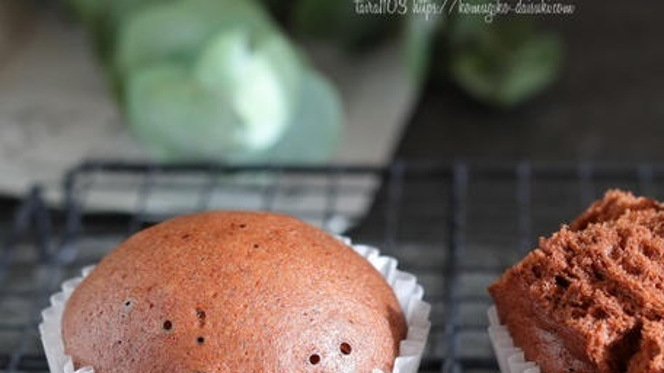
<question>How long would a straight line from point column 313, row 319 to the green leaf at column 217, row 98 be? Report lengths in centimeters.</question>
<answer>around 14.5 cm</answer>
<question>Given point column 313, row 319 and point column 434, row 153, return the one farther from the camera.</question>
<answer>point column 434, row 153</answer>
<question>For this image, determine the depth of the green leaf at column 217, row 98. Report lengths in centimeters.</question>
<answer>around 51.2 cm</answer>
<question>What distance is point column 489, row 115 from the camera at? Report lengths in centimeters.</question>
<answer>around 60.7 cm</answer>
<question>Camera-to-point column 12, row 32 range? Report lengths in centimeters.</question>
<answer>around 61.3 cm</answer>
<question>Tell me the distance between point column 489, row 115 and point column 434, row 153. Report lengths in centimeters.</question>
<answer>around 2.9 cm</answer>
